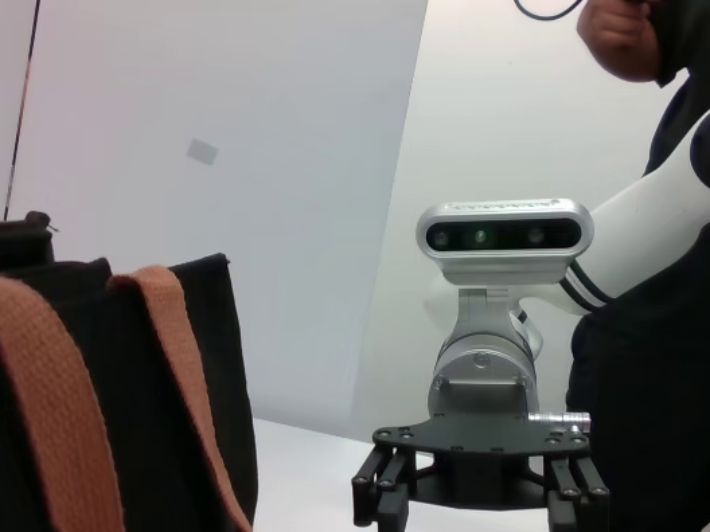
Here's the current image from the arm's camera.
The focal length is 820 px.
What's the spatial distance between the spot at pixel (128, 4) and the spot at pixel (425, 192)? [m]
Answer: approx 1.031 m
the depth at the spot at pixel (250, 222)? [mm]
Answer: 894 mm or so.
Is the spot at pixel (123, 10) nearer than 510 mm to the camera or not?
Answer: no
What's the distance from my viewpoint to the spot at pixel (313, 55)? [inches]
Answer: That's 34.7 in.
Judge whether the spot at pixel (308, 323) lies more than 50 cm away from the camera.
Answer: yes
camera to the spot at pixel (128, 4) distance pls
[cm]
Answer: The camera is 88.4 cm from the spot at pixel (128, 4).
